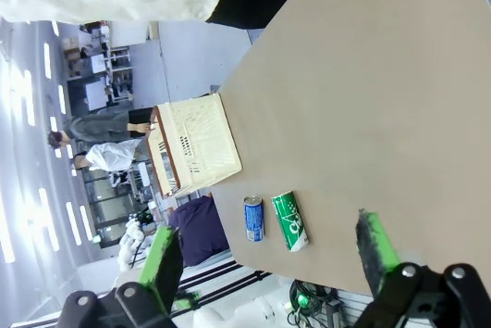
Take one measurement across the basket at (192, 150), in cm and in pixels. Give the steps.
Real span ~ 26.5 cm
Opposite edges: (177, 102), (204, 187)
Span in the image = sqrt((204 - 177)**2 + (187 - 102)**2) = 89 px
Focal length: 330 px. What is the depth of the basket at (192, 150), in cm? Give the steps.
Distance from the camera = focal length * real span / span in the image = 330 * 26.5 / 89 = 98.3 cm
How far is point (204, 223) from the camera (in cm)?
236.4
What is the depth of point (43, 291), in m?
3.15
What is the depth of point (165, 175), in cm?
124.7
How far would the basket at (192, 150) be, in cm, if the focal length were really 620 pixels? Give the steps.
Distance from the camera = focal length * real span / span in the image = 620 * 26.5 / 89 = 184.6 cm
